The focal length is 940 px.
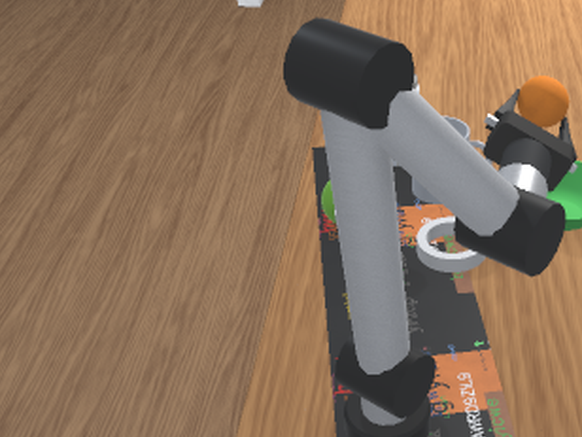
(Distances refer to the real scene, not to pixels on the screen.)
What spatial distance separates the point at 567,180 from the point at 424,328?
1.294 ft

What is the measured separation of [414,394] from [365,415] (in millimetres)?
71

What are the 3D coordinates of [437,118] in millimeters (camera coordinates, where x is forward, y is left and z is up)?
(828, -130, 90)

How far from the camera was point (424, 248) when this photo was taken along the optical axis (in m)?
1.328

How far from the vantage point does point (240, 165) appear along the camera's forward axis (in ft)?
9.018

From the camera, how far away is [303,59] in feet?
2.610

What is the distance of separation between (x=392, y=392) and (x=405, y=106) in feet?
1.109

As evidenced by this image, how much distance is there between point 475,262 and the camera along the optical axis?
51.74 inches

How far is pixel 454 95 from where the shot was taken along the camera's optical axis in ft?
5.728

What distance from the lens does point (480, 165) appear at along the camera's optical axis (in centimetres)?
85.2

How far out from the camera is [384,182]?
857mm

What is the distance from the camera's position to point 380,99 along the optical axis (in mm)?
786

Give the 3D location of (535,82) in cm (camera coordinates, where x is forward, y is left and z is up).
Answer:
(107.8, -28.8, 16.1)

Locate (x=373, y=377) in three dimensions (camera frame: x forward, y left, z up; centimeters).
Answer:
(101.0, -8.9, -17.0)

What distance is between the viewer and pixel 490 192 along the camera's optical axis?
0.856 meters
